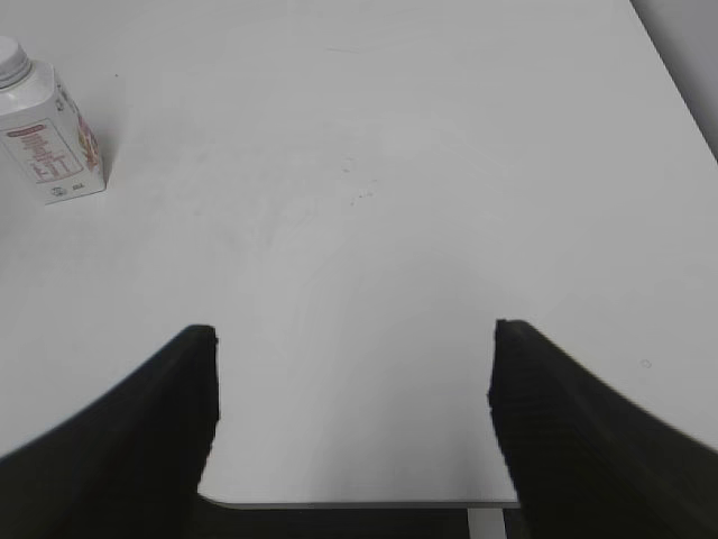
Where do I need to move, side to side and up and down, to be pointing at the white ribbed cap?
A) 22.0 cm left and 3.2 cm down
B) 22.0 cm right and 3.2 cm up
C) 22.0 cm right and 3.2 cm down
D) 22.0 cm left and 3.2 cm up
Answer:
D)
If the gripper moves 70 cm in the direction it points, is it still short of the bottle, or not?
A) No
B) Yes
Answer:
A)
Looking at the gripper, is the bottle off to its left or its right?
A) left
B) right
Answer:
A)
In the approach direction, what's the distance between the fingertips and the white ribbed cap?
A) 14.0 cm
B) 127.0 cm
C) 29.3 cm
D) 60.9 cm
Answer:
C)
